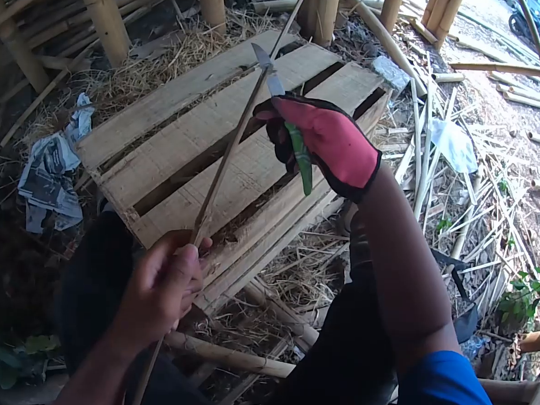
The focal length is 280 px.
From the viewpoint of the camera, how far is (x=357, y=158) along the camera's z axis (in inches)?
11.08

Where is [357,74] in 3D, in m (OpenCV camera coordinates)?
(0.207, -0.281, 0.565)

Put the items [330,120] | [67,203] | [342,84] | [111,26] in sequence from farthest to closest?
1. [111,26]
2. [67,203]
3. [342,84]
4. [330,120]

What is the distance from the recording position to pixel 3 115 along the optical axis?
2.675 feet

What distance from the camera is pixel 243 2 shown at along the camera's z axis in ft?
4.433

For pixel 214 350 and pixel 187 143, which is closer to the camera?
pixel 187 143

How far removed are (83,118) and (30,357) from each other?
32.54 inches

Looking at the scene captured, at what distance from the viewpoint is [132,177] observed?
40.8 centimetres

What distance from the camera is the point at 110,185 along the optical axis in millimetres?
399

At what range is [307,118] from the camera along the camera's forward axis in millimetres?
283

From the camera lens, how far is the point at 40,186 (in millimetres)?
666

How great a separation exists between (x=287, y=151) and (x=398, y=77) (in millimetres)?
1156

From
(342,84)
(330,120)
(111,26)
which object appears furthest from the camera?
(111,26)

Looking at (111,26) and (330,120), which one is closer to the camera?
(330,120)

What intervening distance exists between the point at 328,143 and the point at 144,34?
1.361 m

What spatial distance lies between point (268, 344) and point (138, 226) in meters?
0.506

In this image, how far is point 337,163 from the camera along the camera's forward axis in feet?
0.963

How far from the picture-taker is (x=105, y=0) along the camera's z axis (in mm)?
692

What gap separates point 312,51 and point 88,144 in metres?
0.539

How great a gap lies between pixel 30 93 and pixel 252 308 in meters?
1.370

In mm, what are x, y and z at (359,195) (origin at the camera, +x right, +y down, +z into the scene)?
(105, -8, 316)

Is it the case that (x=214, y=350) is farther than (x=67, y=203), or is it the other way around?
(x=67, y=203)

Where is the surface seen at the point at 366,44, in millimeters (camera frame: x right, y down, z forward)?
(570, -851, 1318)
